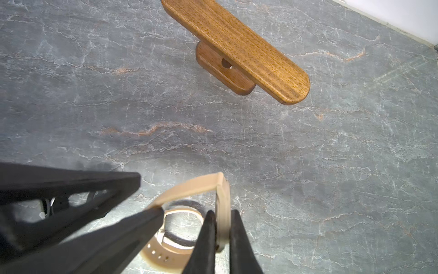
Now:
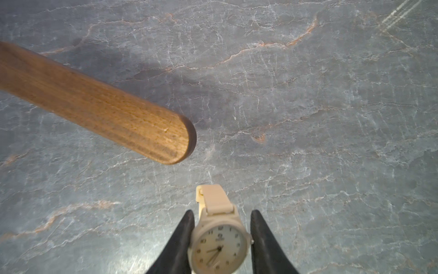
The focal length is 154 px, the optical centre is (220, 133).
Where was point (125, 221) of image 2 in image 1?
[215, 146]
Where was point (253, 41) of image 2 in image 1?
[322, 49]
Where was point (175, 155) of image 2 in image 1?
[297, 96]
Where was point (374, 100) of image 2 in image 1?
[393, 115]
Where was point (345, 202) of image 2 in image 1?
[368, 175]
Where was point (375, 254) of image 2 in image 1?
[382, 212]
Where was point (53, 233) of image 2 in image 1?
[154, 139]
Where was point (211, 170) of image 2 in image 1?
[283, 128]
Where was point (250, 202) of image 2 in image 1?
[308, 157]
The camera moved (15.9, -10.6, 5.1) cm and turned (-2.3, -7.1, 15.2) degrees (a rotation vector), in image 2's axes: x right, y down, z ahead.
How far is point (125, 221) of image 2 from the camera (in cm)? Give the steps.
Same point in image 1: (215, 146)
Lens distortion: small, but non-square pixels can throw off triangulation
Depth ≈ 21.1 cm
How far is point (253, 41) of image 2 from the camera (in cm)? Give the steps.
Same point in image 1: (322, 49)
Lens distortion: small, but non-square pixels can throw off triangulation
Depth ≈ 25.8 cm
